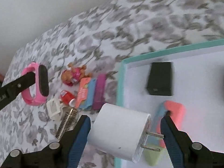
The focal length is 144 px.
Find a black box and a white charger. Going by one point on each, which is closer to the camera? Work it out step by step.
Black box: pixel (161, 79), depth ≈ 22.2 cm
White charger: pixel (119, 132), depth ≈ 10.2 cm
Compare the depths: 10.2 < 22.2
Answer: white charger
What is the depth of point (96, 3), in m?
0.503
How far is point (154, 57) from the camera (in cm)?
25.7
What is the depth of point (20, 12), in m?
0.527
